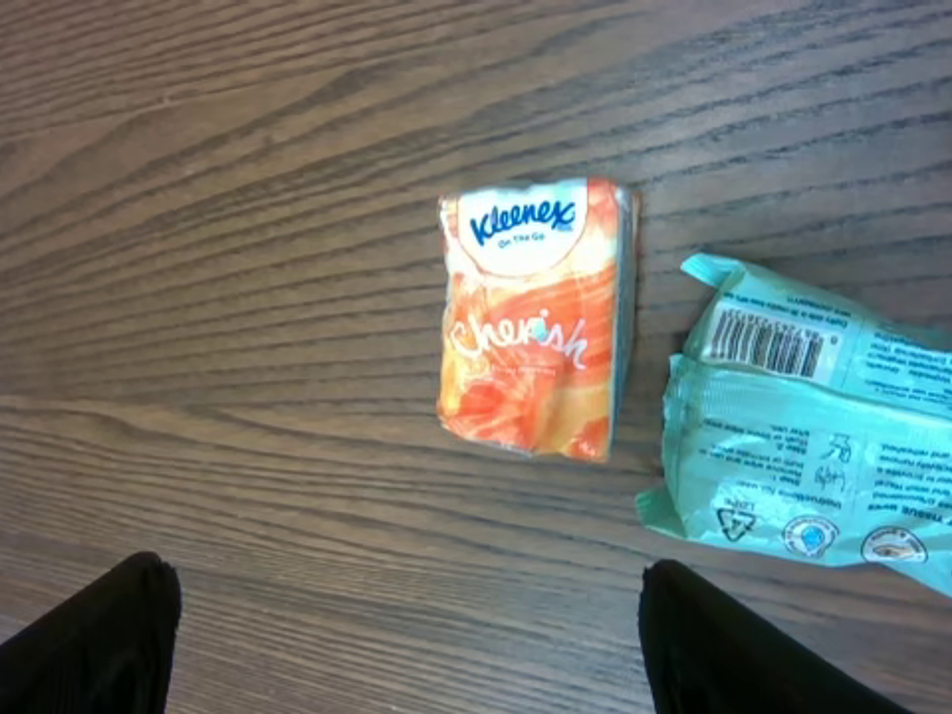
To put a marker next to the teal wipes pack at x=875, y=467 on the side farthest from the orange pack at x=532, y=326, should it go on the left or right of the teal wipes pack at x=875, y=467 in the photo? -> right
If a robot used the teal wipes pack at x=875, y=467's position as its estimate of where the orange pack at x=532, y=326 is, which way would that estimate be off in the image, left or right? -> right
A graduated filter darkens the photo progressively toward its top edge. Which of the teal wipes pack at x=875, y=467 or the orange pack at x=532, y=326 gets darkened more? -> the orange pack
